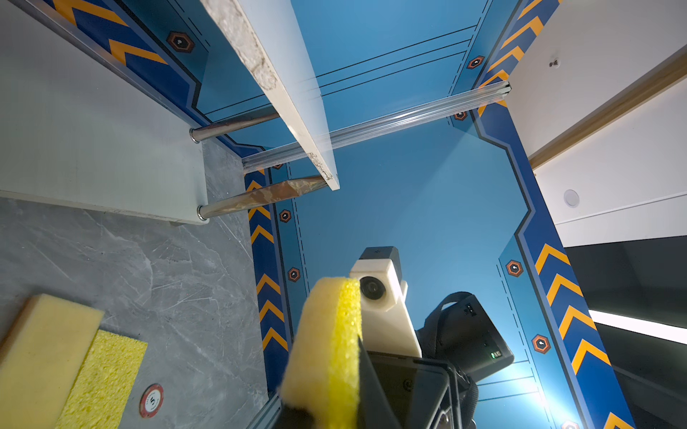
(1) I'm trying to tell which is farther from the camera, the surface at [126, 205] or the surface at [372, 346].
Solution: the surface at [126, 205]
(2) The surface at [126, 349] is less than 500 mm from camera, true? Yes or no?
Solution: yes
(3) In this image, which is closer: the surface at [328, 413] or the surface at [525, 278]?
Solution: the surface at [328, 413]
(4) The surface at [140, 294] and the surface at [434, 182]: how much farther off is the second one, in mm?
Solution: around 408 mm
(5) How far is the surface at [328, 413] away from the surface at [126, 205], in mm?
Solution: around 401 mm
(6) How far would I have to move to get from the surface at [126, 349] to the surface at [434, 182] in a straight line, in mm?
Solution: around 824 mm
